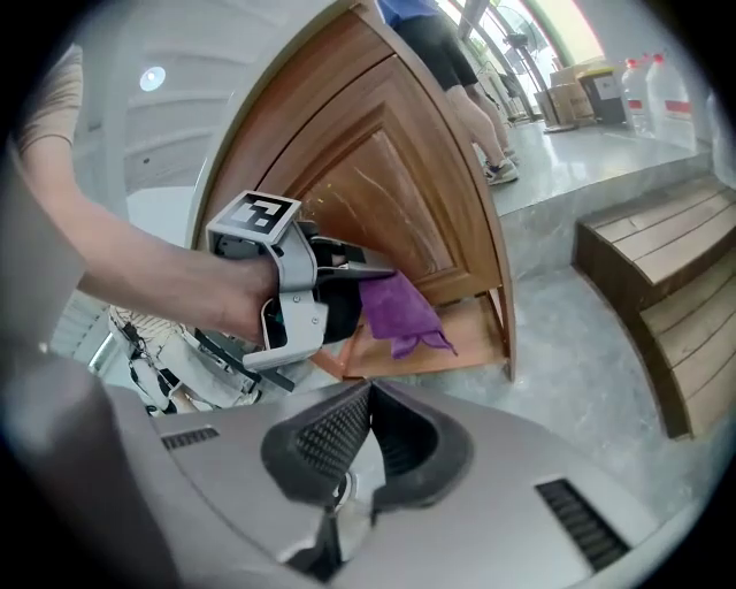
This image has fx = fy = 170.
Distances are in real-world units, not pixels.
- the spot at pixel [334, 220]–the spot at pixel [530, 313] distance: 68 cm
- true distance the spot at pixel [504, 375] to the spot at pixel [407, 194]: 56 cm
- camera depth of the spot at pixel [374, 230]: 21 cm
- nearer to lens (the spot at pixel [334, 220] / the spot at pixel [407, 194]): the spot at pixel [407, 194]
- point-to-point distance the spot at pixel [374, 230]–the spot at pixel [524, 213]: 57 cm
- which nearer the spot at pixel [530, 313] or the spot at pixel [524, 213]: the spot at pixel [524, 213]
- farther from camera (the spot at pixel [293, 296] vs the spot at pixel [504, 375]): the spot at pixel [504, 375]
